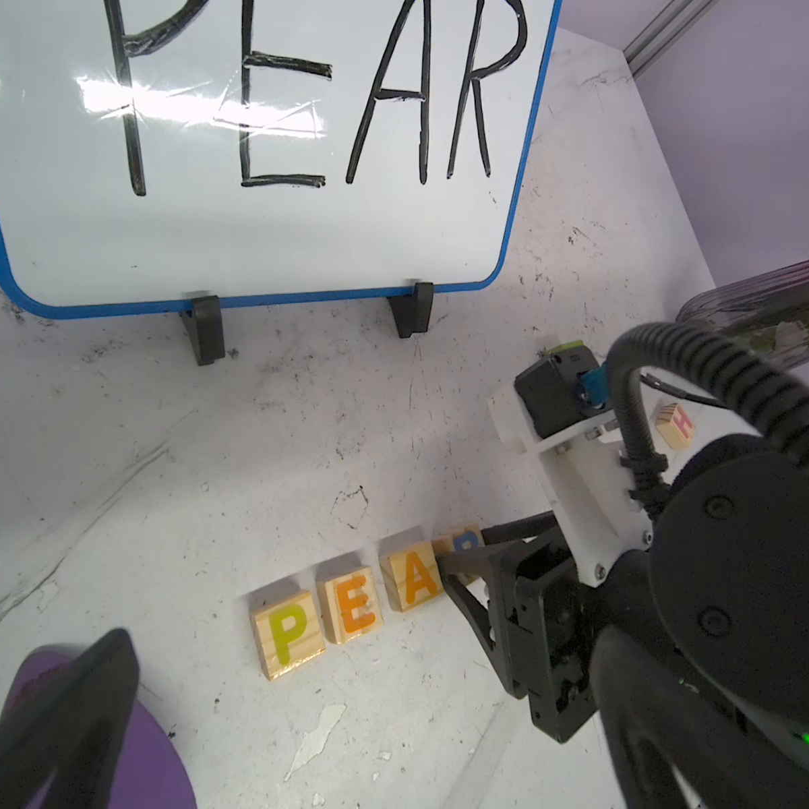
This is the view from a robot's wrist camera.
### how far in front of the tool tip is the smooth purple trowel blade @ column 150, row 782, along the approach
31 mm

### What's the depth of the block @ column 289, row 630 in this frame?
224 mm

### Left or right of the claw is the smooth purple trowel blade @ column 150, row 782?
left

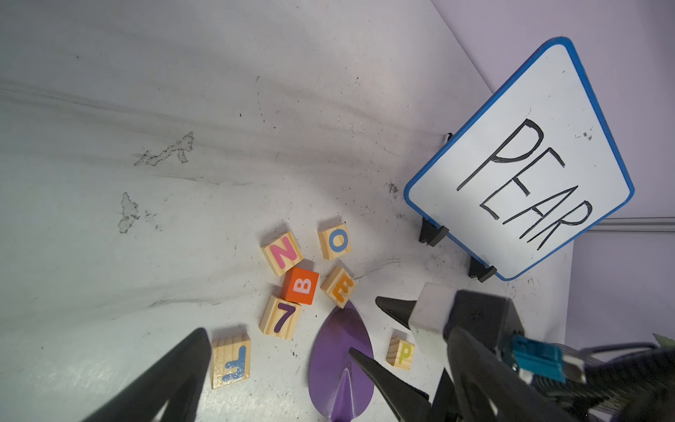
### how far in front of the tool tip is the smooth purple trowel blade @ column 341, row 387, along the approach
70 mm

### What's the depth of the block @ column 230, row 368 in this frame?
194 mm

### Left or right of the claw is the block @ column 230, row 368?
left

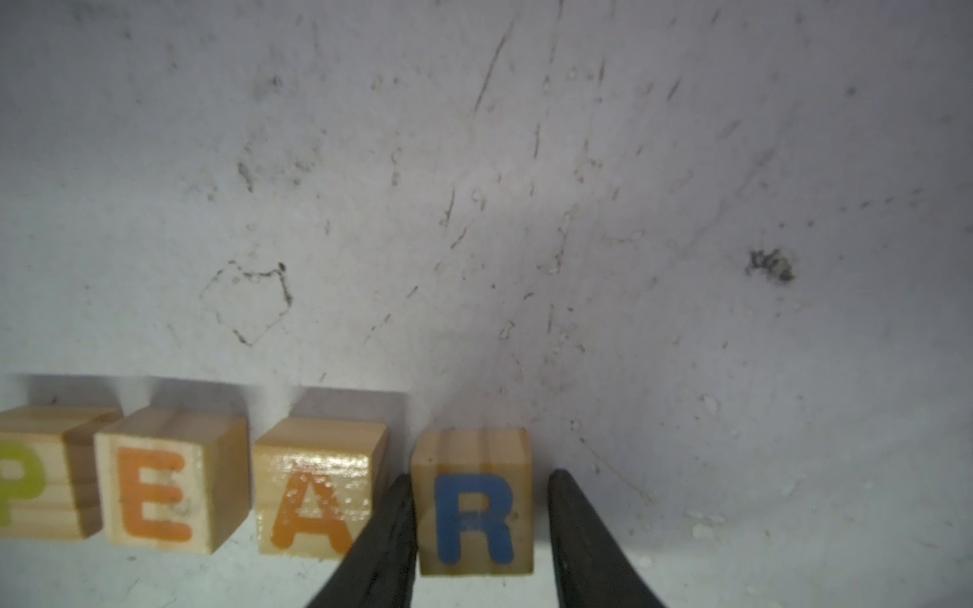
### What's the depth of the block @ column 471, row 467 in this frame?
82 mm

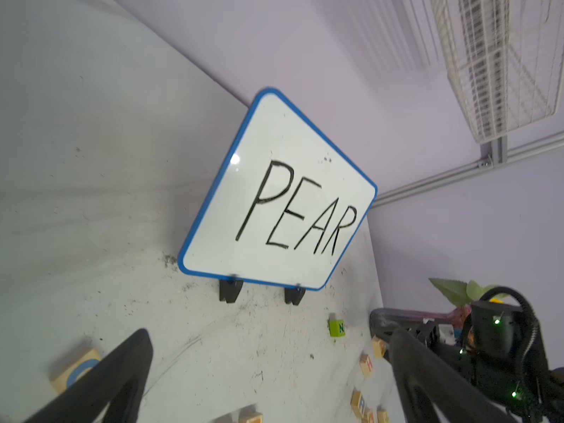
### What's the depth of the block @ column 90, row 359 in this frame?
192 mm

